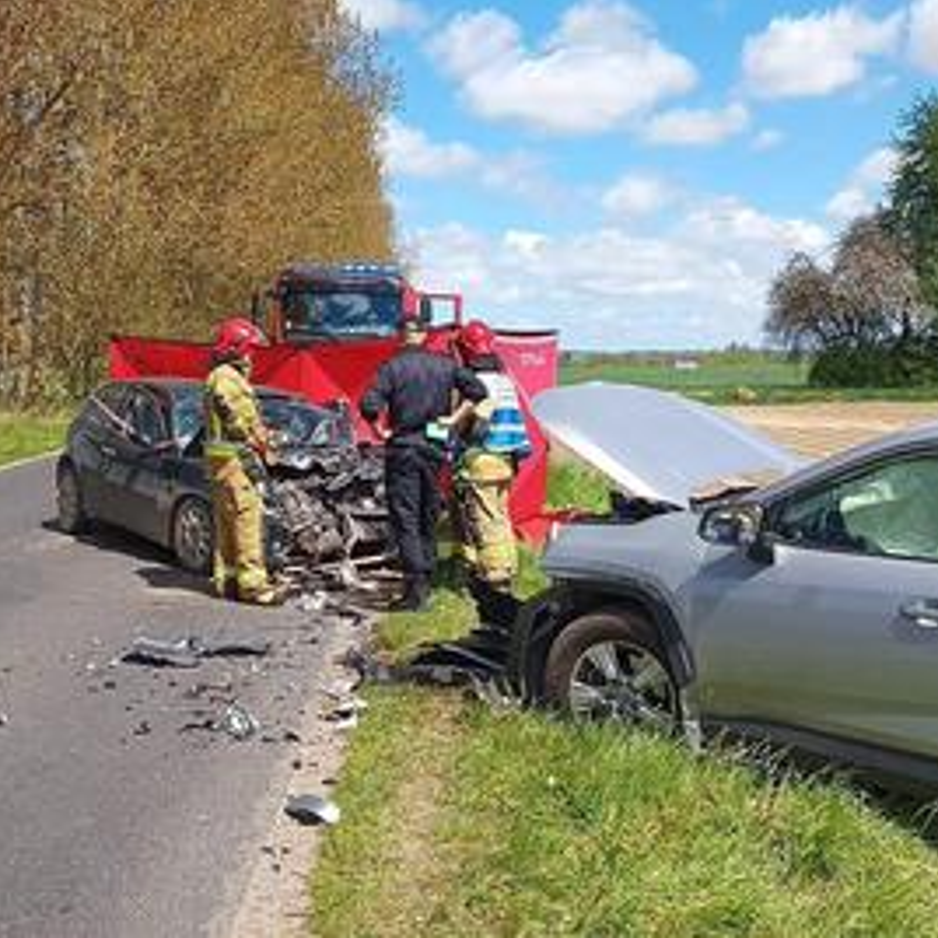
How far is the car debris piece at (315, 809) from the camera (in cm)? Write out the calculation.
Endpoints: (283, 808), (340, 813)
Physical size ≈ 21.5 cm
Size in pixels = sqrt((340 - 283)^2 + (813 - 808)^2) = 57 px
Focal length ≈ 1610 px
Depth = focal length * physical size / size in pixels = 1610 * 21.5 / 57 = 607.3 cm
